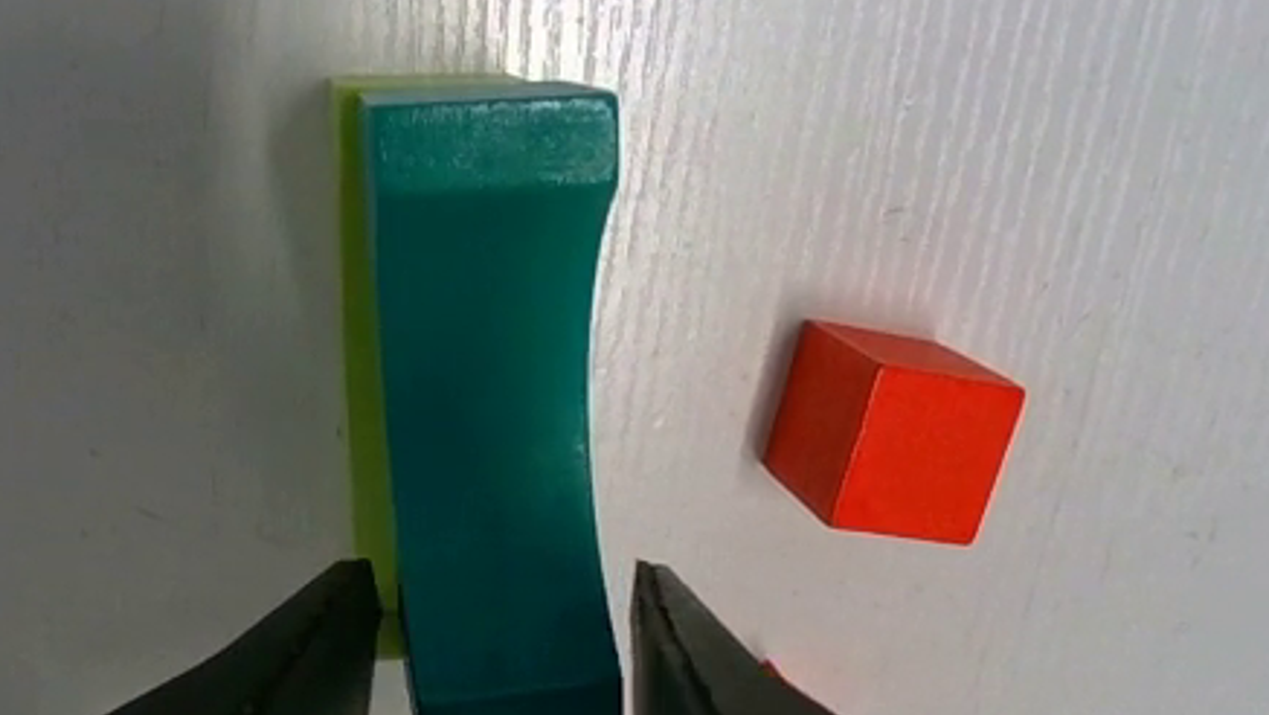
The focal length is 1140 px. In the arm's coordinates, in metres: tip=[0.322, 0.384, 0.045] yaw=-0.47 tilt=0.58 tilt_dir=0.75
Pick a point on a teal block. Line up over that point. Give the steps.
Teal block: at (495, 181)
Going straight down, the gripper lands at: (501, 588)
Gap right in the image ≈ -0.003 m
Gap up in the image ≈ 0.055 m
Image right, in the arm's axes = (cos(yaw), sin(yaw)) = (cos(-0.47), sin(-0.47)) = (0.892, -0.453)
Image up, in the arm's axes = (-sin(yaw), cos(yaw)) = (0.453, 0.892)
Move = gap right × image right + gap up × image up = -0.003 × (0.892, -0.453) + 0.055 × (0.453, 0.892) = (0.022, 0.050) m
New position = tip + move = (0.322, 0.384) + (0.022, 0.050) = (0.344, 0.434) m
Distance to move = √(0.022² + 0.050²) = 0.055 m
Lined up before moving (within 0.02 m)? 0.055 ≥ 0.02, so no
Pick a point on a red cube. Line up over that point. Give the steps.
Red cube: at (892, 428)
Going straight down, the gripper lands at: (501, 588)
Gap right in the image ≈ 0.057 m
Gap up in the image ≈ 0.018 m
Image right, in the arm's axes = (cos(yaw), sin(yaw)) = (cos(-0.47), sin(-0.47)) = (0.892, -0.453)
Image up, in the arm's axes = (-sin(yaw), cos(yaw)) = (0.453, 0.892)
Move = gap right × image right + gap up × image up = 0.057 × (0.892, -0.453) + 0.018 × (0.453, 0.892) = (0.059, -0.010) m
New position = tip + move = (0.322, 0.384) + (0.059, -0.010) = (0.381, 0.374) m
Distance to move = √(0.059² + (-0.010)²) = 0.060 m
Lined up before moving (within 0.02 m)? 0.060 ≥ 0.02, so no
